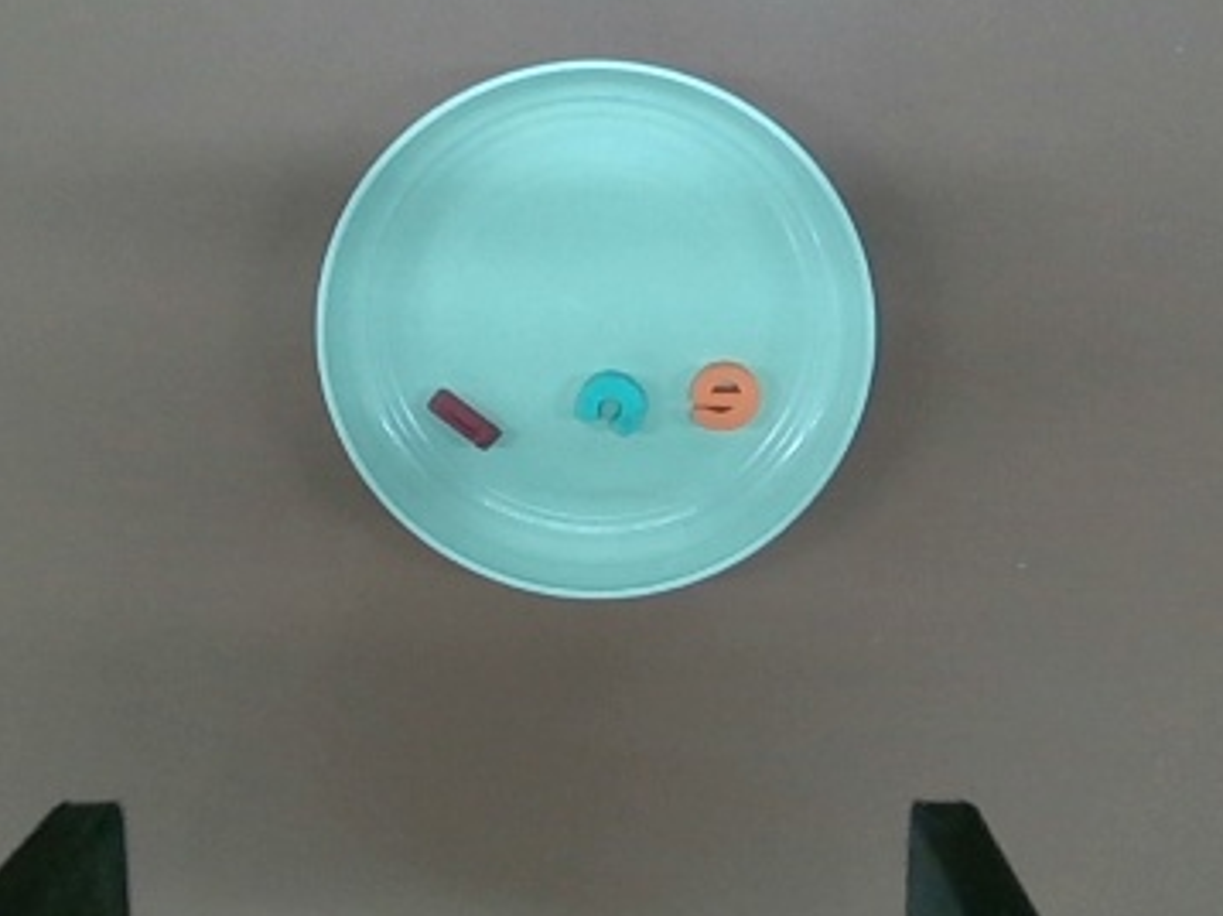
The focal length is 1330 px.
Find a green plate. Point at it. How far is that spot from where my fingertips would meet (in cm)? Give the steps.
Where the fingertips would meet: at (522, 830), depth ~ 16.4 cm
Green plate: at (582, 220), depth ~ 47.8 cm
Forward = object depth - fingertip depth = 47.8 - 16.4 = 31.4 cm
Right of the fingertips ~ 0.2 cm
Down from the fingertips ~ -10.1 cm
Straight-line distance = sqrt(forward**2 + right**2 + down**2) = sqrt(31.4**2 + 0.2**2 + (-10.1)**2) = 33.0 cm
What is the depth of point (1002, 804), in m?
0.547
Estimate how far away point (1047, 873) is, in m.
0.555
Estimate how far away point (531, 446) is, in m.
0.500
